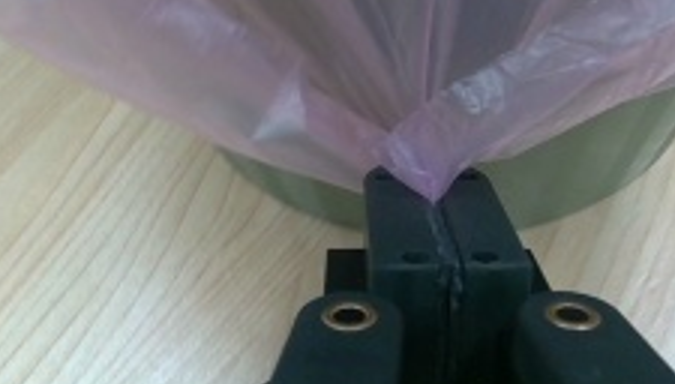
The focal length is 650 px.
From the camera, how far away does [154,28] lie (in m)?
0.109

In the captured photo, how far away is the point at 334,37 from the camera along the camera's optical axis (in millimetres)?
115

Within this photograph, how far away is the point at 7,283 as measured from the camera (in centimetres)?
17.8

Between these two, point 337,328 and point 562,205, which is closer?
point 337,328

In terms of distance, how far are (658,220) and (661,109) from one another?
47 millimetres

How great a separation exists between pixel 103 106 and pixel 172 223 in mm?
51

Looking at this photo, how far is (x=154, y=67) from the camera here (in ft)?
0.382

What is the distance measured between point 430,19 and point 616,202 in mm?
86

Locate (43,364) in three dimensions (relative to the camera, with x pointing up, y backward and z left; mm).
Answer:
(-43, -165, 73)

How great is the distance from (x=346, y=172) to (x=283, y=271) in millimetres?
52

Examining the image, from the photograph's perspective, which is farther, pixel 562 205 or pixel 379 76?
pixel 562 205

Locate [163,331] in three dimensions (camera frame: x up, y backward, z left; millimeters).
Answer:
(-35, -165, 44)

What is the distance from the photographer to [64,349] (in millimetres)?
166

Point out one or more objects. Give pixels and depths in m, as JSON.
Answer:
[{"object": "bin", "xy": [574, 169], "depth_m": 0.138}]

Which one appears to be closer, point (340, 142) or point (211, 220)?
point (340, 142)

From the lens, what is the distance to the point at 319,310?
0.077m

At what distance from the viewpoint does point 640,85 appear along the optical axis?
107mm

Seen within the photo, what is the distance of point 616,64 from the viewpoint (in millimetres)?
101
